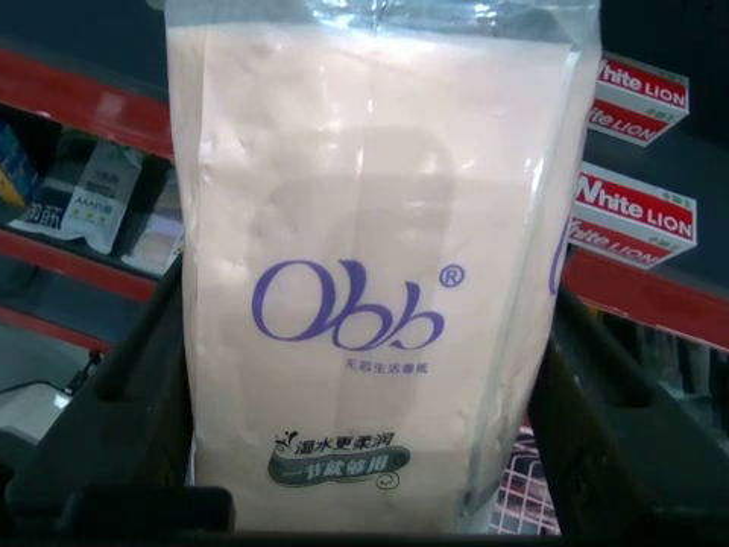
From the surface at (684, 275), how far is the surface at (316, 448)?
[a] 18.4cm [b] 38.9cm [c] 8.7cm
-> b
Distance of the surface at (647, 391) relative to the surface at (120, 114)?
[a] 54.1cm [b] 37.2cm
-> b
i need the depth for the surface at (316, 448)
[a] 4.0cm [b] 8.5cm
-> b
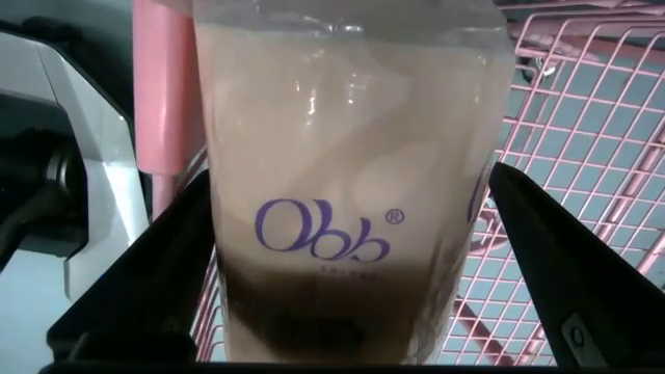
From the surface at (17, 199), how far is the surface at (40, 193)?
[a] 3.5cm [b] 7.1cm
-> a
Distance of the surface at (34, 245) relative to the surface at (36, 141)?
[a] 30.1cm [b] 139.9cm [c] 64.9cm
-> a
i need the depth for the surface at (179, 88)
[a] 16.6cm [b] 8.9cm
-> b
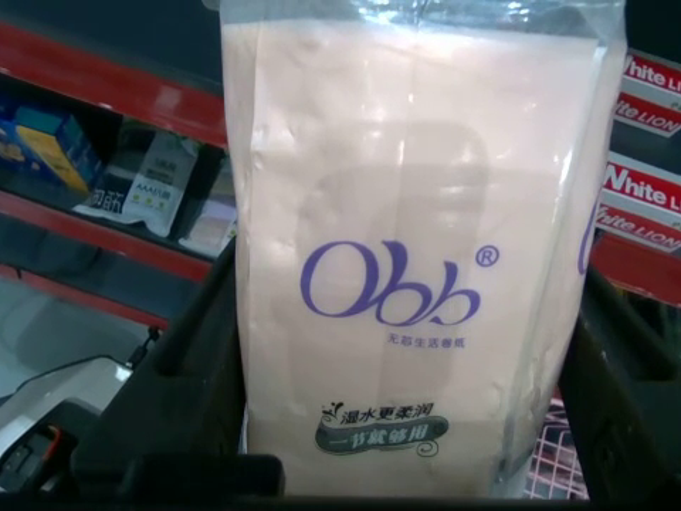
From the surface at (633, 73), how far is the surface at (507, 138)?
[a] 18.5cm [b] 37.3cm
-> b
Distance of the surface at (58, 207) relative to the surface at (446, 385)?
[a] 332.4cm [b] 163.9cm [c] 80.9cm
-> c
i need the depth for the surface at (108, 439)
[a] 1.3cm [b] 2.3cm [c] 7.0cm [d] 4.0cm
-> c
